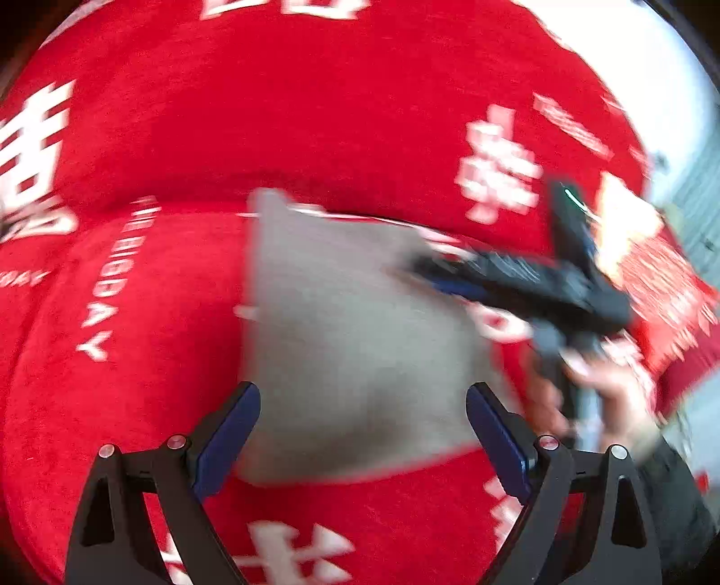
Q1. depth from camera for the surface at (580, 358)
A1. approx. 14.0 centimeters

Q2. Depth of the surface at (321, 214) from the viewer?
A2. approx. 37.8 centimeters

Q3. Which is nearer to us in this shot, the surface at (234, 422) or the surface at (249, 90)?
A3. the surface at (234, 422)

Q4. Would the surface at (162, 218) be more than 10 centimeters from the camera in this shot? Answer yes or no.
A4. yes

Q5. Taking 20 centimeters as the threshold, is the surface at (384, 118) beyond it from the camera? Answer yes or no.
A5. yes

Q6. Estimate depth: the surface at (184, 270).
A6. approx. 25.0 centimeters

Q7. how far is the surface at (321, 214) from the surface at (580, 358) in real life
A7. approx. 35.4 centimeters

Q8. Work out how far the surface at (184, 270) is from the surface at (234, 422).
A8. approx. 23.0 centimeters

